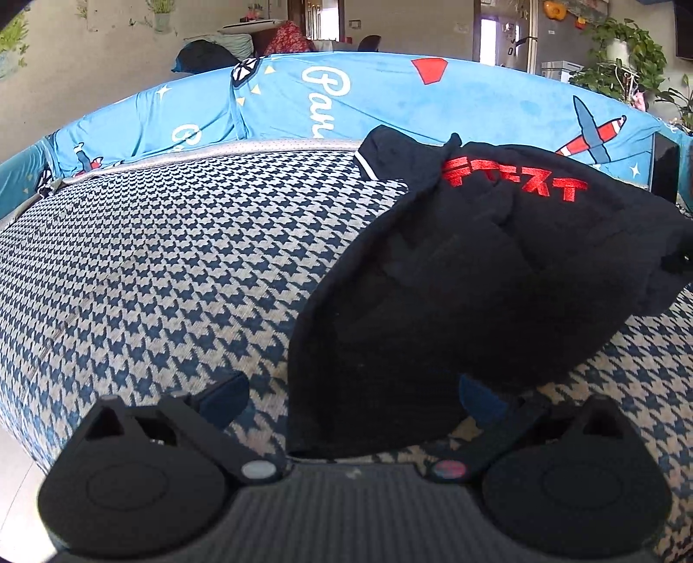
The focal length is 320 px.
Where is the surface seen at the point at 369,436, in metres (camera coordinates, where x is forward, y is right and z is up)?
(0.142, 0.007, -0.065)

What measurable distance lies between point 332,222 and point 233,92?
0.400 m

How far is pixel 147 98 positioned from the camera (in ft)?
1.642

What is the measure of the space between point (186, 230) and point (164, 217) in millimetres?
64

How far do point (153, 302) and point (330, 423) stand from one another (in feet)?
0.605

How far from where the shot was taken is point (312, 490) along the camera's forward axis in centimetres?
5.4

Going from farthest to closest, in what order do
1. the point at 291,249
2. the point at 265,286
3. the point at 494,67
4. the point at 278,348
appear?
the point at 494,67
the point at 291,249
the point at 265,286
the point at 278,348

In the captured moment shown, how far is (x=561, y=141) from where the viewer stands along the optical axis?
427mm

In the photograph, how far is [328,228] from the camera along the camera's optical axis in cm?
30.3

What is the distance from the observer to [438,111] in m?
0.454

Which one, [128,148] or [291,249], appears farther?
[128,148]

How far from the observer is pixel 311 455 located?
0.135 meters

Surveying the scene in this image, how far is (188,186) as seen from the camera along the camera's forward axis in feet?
1.345

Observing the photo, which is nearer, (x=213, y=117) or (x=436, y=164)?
(x=436, y=164)

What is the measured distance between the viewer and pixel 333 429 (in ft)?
0.472

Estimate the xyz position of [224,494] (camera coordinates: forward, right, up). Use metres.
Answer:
(0.050, -0.025, -0.038)

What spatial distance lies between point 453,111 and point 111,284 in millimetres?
536

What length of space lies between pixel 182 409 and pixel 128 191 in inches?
21.34

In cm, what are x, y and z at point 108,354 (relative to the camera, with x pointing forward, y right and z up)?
(18.5, -18.1, -4.1)

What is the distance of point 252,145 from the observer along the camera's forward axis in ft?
1.637

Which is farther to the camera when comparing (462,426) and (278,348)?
(278,348)

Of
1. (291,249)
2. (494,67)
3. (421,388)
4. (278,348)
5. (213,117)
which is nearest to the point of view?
(421,388)

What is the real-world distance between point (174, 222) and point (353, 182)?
22.5cm
